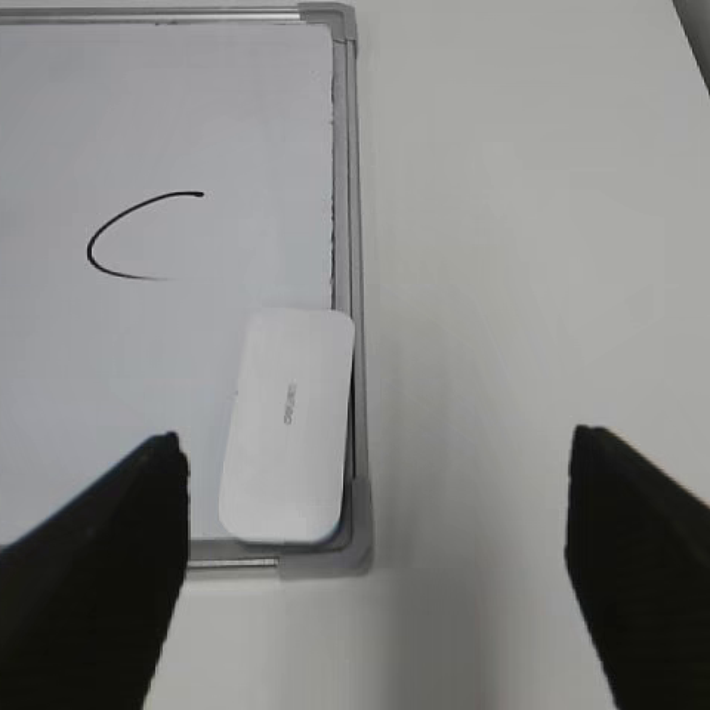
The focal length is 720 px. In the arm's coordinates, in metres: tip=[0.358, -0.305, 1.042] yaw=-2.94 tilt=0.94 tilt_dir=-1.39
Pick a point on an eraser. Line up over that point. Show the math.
Eraser: at (287, 423)
Going straight down, the gripper lands at: (352, 646)
Gap right in the image ≈ -0.034 m
Gap up in the image ≈ 0.104 m
Image right, in the arm's axes = (cos(yaw), sin(yaw)) = (cos(-2.94), sin(-2.94)) = (-0.980, -0.200)
Image up, in the arm's axes = (-sin(yaw), cos(yaw)) = (0.200, -0.980)
Move = gap right × image right + gap up × image up = -0.034 × (-0.980, -0.200) + 0.104 × (0.200, -0.980) = (0.054, -0.095) m
Goal = tip + move = (0.358, -0.305) + (0.054, -0.095) = (0.412, -0.400) m
Distance to move = √(0.054² + (-0.095)²) = 0.109 m
Lined up before moving (within 0.02 m)? 0.109 ≥ 0.02, so no
